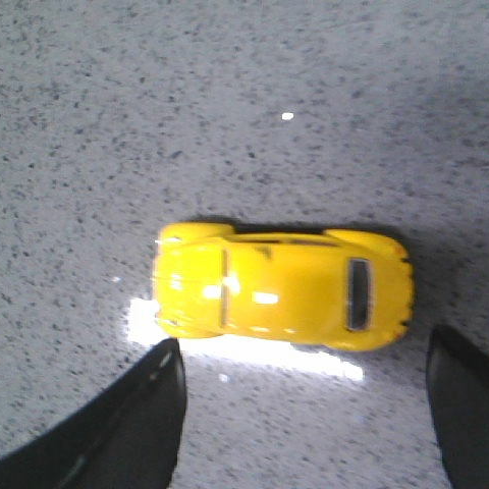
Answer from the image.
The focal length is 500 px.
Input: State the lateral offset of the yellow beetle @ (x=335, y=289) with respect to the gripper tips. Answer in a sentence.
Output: Laterally, the yellow beetle lies away from the gripper tips by 0.9 centimetres to the right.
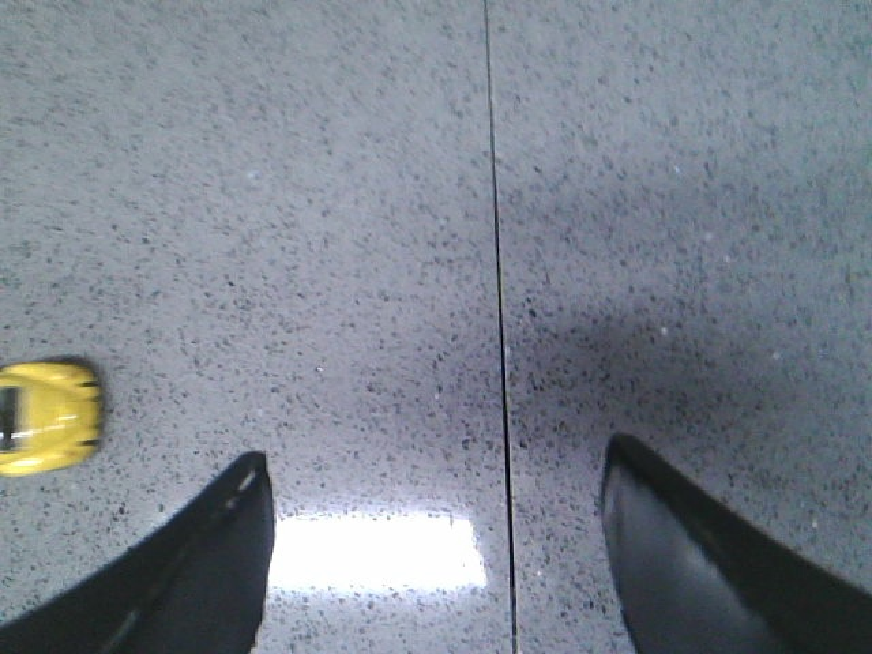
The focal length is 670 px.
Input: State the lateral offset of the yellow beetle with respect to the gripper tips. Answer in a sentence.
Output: Laterally, the yellow beetle lies away from the gripper tips by 16.3 centimetres to the left.
